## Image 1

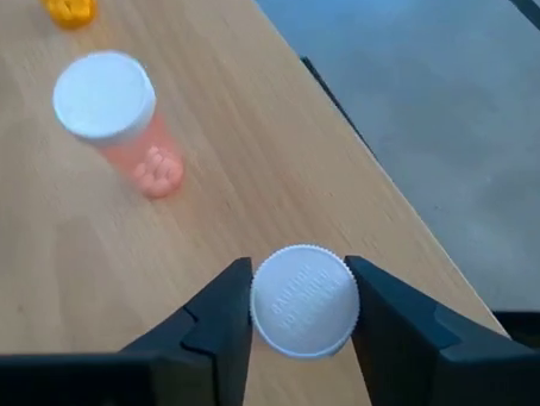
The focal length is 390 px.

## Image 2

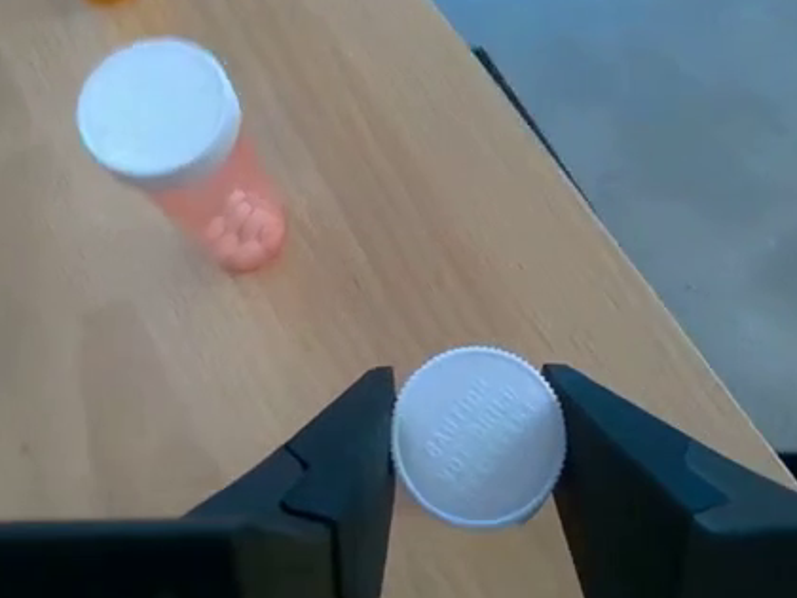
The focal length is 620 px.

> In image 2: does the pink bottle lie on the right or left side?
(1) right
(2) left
2
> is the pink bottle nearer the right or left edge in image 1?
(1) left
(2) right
1
